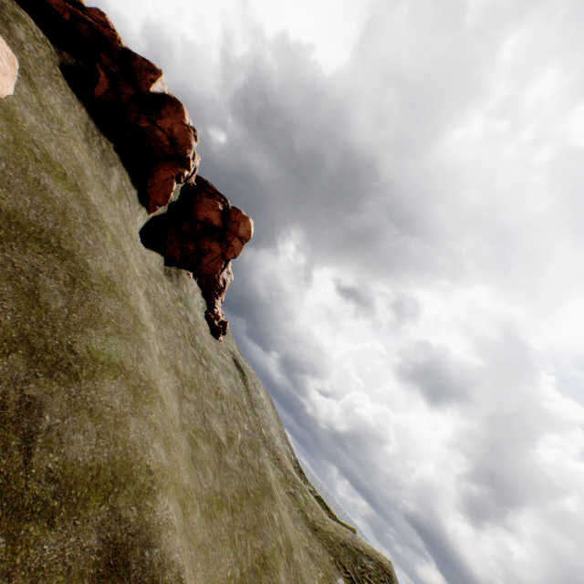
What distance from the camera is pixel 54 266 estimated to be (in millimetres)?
9000

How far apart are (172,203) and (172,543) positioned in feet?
70.9

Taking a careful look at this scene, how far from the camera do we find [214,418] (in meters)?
18.6

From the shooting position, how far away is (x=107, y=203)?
1405cm

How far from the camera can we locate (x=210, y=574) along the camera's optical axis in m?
11.0

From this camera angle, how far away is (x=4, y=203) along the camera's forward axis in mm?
8156

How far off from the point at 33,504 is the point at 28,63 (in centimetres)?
1526

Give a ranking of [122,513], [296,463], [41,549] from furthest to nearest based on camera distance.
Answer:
[296,463], [122,513], [41,549]

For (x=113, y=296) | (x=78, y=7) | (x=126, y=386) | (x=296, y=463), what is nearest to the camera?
(x=126, y=386)

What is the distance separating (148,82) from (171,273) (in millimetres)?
12339

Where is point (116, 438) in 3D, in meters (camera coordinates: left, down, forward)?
(5.07, 4.23, 8.43)

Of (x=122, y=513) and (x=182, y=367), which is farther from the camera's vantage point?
(x=182, y=367)

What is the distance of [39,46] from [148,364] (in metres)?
14.4

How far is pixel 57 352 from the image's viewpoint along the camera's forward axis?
800 centimetres

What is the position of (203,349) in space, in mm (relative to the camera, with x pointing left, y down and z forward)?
(6613, 4307, 21703)

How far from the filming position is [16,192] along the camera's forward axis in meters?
8.65

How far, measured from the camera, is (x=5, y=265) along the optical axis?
766 centimetres

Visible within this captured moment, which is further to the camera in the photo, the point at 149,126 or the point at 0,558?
the point at 149,126

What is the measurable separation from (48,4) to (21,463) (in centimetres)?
2124

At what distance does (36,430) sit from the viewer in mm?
6598

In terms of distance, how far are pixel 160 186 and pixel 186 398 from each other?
13.6 metres

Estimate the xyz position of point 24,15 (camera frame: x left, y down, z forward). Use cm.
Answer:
(1133, -1168, 1235)
